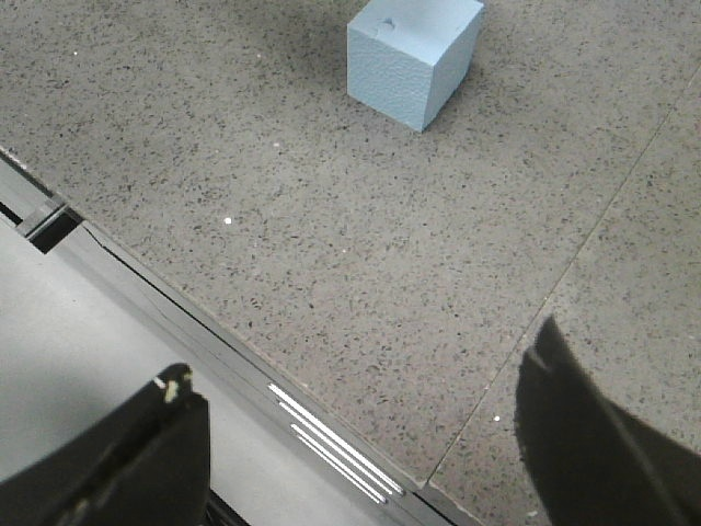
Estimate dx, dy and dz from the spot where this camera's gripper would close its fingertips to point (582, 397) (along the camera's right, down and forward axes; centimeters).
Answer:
(3.7, -0.7, -2.4)

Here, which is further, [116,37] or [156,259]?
[116,37]

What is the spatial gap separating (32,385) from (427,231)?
1093mm

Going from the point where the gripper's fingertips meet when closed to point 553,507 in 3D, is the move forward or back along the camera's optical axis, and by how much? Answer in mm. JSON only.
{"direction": "back", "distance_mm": 18}

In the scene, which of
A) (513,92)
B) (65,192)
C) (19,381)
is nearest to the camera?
(65,192)

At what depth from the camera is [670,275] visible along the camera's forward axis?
31.3 cm

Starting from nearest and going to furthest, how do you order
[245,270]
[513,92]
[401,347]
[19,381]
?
[401,347], [245,270], [513,92], [19,381]

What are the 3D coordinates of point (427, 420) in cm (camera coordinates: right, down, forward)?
(4.1, 8.6, 27.6)

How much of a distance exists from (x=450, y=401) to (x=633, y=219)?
0.162 m

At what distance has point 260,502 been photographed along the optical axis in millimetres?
1009

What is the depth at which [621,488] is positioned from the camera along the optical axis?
0.074 m

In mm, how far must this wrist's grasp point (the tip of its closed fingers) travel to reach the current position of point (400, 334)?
182

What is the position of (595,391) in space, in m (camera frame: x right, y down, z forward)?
(0.043, 0.025, 0.095)

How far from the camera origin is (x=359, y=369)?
0.942ft

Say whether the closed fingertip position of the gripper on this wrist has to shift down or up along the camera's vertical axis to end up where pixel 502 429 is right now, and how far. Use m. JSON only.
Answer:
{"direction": "down", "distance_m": 0.058}

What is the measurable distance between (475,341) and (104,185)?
24.3cm

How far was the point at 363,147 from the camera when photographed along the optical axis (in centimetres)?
35.3

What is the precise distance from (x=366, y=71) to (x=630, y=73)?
0.630 ft

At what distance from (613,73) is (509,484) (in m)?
0.288

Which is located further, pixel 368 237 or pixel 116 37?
pixel 116 37

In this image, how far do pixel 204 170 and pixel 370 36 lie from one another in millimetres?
131

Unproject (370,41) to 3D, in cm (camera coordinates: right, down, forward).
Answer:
(1.4, -12.3, 31.8)

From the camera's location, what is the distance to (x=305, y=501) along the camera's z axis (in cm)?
100.7

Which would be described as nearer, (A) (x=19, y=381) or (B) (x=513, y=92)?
(B) (x=513, y=92)

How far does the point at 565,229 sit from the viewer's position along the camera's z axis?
1.069 ft

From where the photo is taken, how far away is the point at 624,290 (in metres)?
0.308

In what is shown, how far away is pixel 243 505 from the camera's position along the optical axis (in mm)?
1006
